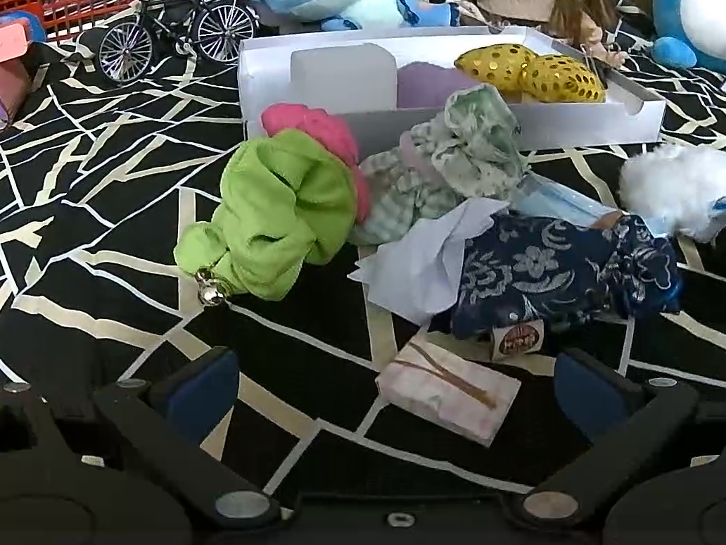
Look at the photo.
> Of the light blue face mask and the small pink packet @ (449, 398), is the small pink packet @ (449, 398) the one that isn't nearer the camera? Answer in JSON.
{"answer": "no"}
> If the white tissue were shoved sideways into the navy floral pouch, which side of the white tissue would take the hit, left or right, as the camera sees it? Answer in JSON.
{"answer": "right"}
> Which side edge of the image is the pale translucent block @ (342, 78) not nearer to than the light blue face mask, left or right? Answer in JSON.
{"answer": "right"}
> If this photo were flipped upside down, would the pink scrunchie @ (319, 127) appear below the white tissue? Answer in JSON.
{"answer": "yes"}
